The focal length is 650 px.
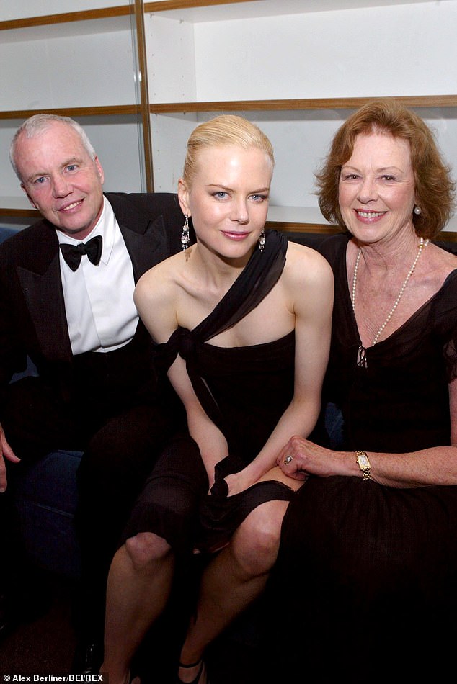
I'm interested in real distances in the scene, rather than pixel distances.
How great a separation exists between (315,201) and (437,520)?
75.8 inches

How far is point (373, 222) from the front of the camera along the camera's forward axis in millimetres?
1552

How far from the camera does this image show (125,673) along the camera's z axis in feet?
4.92

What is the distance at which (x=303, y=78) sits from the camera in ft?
9.31

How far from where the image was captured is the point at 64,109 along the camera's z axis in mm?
3146

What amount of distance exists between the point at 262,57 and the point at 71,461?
2031 millimetres

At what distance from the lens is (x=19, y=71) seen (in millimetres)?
3504

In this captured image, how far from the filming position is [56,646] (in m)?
1.76

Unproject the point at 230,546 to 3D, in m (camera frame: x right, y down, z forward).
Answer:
(0.00, 0.45, 1.43)

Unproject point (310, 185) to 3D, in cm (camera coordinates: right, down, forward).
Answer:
(37, -72, 297)

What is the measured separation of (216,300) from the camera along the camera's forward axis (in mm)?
1610

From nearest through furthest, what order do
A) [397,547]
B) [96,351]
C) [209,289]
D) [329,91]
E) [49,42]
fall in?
1. [397,547]
2. [209,289]
3. [96,351]
4. [329,91]
5. [49,42]

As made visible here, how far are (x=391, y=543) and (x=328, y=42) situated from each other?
7.20ft

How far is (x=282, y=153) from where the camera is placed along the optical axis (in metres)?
2.98

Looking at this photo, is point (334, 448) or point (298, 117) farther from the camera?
point (298, 117)

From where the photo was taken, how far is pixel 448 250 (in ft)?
5.53

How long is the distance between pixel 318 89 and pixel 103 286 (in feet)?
5.03

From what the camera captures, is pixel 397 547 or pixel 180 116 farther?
pixel 180 116

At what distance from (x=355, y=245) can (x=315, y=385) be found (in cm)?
41

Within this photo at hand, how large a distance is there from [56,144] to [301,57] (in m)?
1.47

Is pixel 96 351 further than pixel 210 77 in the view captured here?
No

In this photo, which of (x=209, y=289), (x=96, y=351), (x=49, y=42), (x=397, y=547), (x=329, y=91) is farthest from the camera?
(x=49, y=42)

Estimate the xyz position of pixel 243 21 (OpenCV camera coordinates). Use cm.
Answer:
(7, -143, 289)
